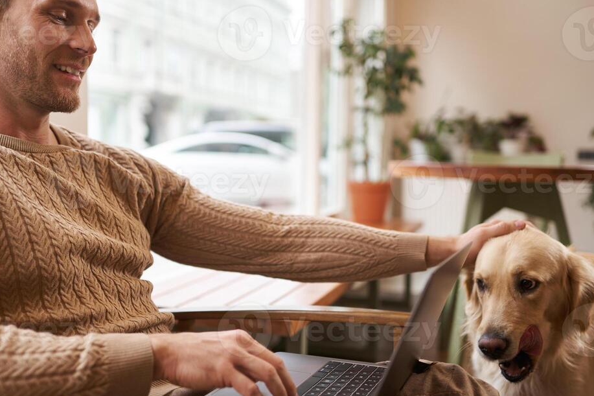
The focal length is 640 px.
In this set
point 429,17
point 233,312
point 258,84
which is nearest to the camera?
point 233,312

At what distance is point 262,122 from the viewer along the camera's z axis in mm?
3554

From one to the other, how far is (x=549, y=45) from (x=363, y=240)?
14.6 feet

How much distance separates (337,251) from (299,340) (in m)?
0.76

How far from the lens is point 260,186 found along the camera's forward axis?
3.41m

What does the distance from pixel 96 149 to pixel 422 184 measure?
438 cm

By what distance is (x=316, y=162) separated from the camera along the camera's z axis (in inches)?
151

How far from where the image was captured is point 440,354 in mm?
2636

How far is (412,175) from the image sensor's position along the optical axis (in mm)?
2447

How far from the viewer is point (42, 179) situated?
1.13 meters

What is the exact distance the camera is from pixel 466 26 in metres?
5.44

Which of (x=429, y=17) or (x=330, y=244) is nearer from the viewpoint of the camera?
(x=330, y=244)

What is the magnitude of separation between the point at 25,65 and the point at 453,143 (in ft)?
15.3

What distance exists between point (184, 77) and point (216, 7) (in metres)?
0.44

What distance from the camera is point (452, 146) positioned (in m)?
5.43

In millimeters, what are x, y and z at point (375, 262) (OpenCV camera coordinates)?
(180, 147, 1458)

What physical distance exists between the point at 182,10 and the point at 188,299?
4.54 feet

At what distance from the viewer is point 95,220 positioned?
1.19 m

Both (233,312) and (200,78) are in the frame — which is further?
(200,78)

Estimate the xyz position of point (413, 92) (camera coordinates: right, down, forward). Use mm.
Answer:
(974, -882, 5330)

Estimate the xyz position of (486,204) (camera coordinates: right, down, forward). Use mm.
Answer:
(743, 26, 2495)

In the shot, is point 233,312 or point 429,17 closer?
point 233,312

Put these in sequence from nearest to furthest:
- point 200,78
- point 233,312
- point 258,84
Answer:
point 233,312 → point 200,78 → point 258,84
